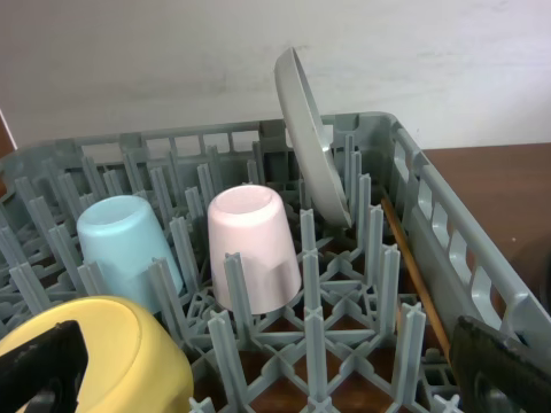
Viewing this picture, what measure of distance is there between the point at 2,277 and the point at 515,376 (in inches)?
18.02

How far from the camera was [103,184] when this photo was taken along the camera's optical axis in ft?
1.661

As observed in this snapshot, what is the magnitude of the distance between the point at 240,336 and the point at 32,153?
0.401m

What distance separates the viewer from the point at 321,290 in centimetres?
32.3

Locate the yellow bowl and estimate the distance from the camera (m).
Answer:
[121,343], 0.199 m

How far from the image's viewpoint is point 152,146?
49.6cm

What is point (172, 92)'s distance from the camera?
23.60 inches

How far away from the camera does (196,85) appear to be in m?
0.589

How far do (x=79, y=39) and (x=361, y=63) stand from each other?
434mm

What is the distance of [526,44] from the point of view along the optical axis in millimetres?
513

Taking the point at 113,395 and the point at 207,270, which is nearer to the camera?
the point at 113,395

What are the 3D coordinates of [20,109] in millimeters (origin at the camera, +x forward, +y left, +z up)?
(644, 449, 171)

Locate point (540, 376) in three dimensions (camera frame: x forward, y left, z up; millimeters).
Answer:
(66, -47, -30)

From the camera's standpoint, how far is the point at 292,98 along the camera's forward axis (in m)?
0.304

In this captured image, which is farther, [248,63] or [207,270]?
[248,63]

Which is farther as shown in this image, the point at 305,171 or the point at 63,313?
the point at 305,171

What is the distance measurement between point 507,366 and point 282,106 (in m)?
0.263

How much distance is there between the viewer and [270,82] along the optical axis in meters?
0.575
